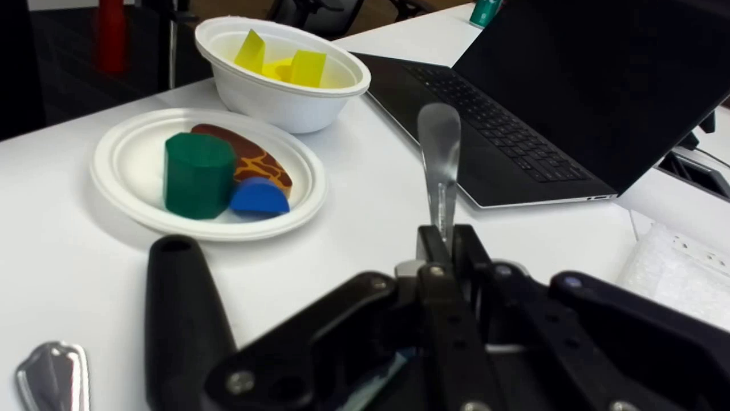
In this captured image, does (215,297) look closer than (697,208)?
Yes

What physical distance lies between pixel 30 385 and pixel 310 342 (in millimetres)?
140

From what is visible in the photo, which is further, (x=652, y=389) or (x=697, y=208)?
(x=697, y=208)

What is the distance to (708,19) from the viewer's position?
48.4cm

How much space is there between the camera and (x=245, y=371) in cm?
8.7

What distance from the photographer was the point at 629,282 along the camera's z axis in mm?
324

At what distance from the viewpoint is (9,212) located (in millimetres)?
223

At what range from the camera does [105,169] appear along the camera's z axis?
0.250m

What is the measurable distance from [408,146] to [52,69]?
73.86 inches

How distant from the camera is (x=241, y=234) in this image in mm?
240

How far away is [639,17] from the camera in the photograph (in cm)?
53.3

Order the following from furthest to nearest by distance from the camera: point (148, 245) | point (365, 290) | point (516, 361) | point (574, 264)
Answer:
point (574, 264) → point (148, 245) → point (365, 290) → point (516, 361)

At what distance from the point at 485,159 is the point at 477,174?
1.73 inches

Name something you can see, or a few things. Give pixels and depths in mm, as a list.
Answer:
- spoon (439,154): 181 mm

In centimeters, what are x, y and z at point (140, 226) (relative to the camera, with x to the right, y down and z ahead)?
(-13.2, 1.2, 24.2)

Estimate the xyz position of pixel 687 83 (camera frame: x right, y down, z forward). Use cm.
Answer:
(36.7, -14.2, 48.1)

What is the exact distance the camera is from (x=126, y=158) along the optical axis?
27.1 centimetres

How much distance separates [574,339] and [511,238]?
0.923 feet
